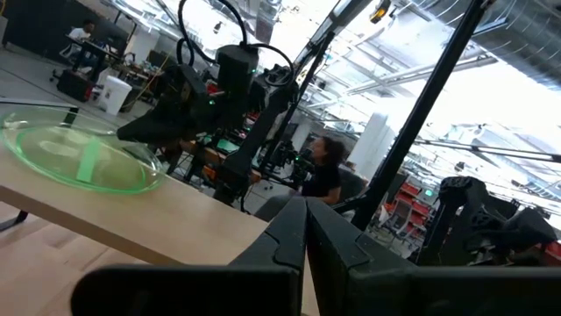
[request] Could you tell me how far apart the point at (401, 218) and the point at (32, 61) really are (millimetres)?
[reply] It comes to 7190mm.
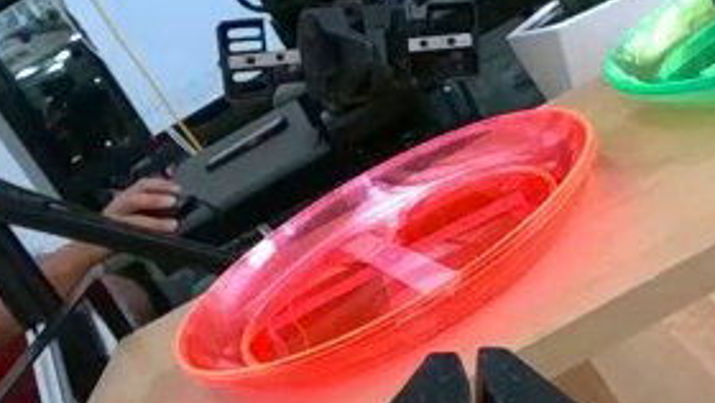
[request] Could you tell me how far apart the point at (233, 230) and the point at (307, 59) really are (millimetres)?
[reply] It comes to 587mm.
